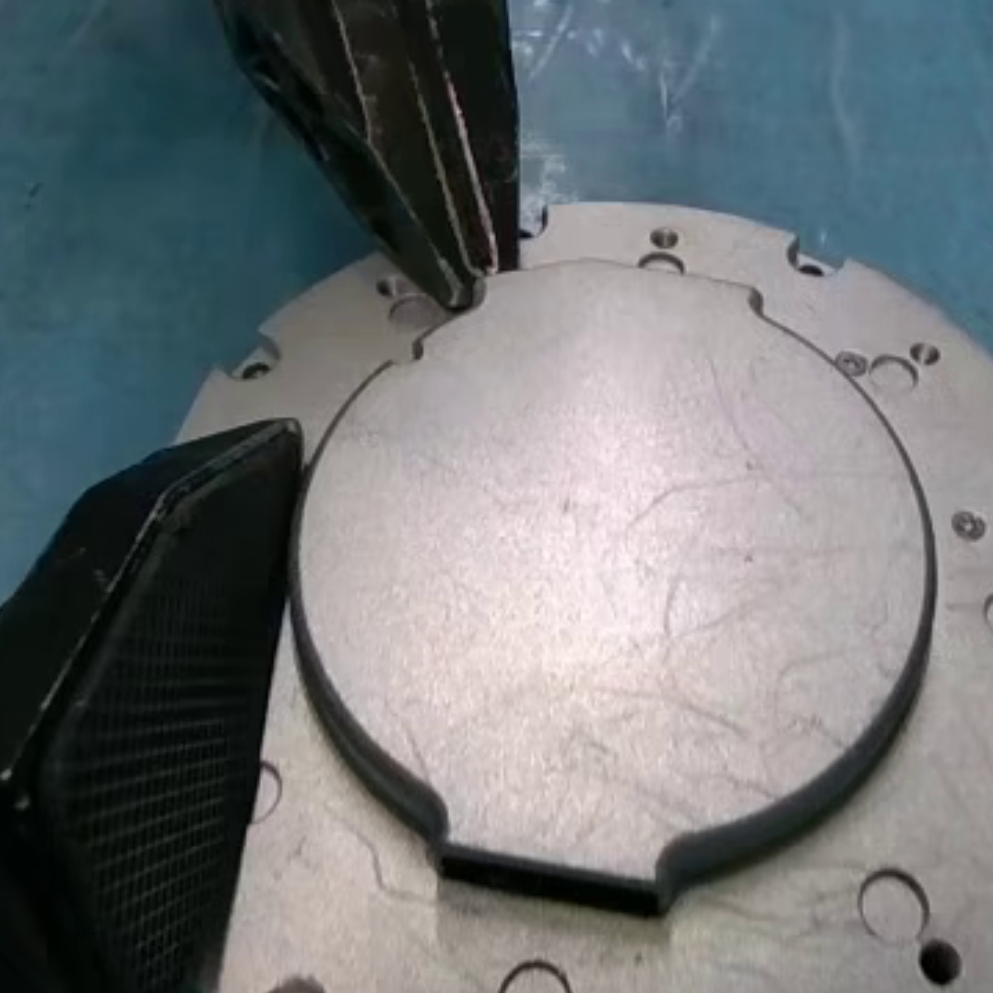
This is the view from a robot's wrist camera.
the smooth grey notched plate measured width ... 5.4 cm
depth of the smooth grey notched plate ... 8.9 cm
